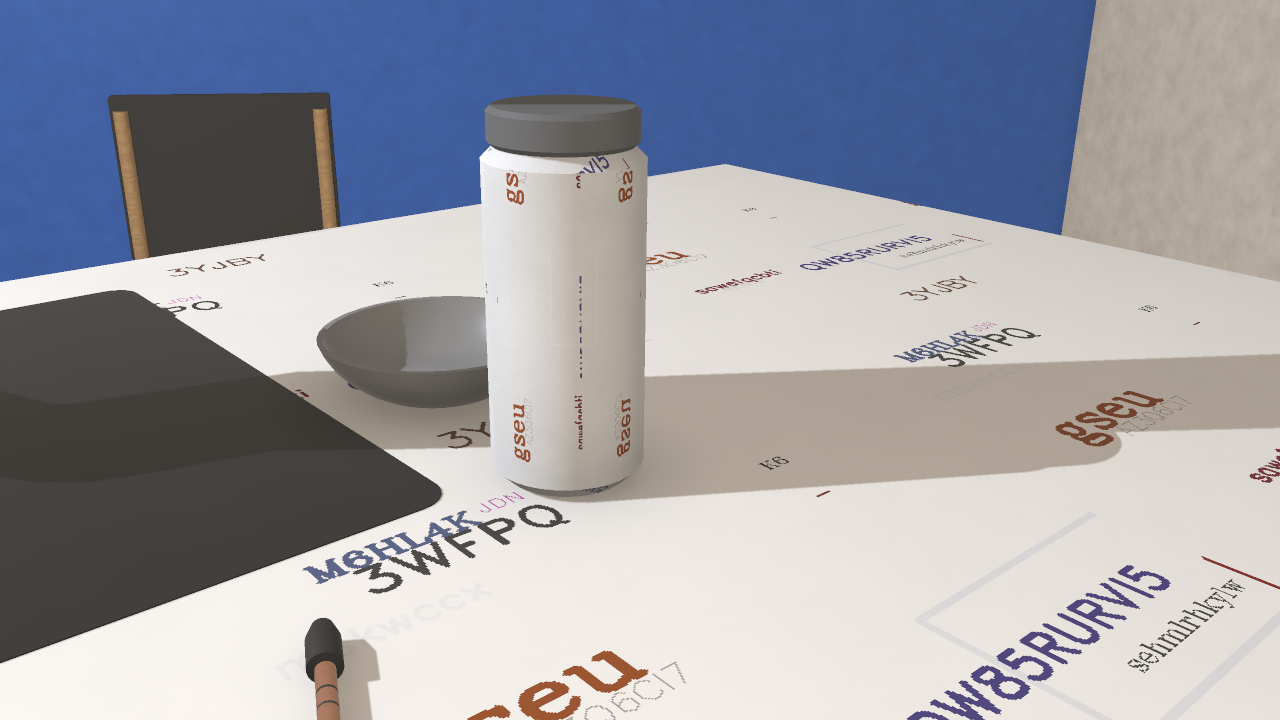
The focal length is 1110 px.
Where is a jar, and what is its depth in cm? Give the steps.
Location: (565, 290)
Endpoints: (485, 296), (645, 296)
Size in the image = 645 − 485 = 160 px
True size ≈ 6.2 cm
Distance = focal length × true size / size in the image = 1110 × 6.2 / 160 = 43.0 cm
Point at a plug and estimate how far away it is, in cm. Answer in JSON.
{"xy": [325, 666], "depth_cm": 32.9}
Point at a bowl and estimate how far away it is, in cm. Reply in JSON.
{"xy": [413, 347], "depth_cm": 58.4}
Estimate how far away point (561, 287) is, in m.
0.412
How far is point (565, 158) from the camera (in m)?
0.400
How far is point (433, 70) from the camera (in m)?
3.318
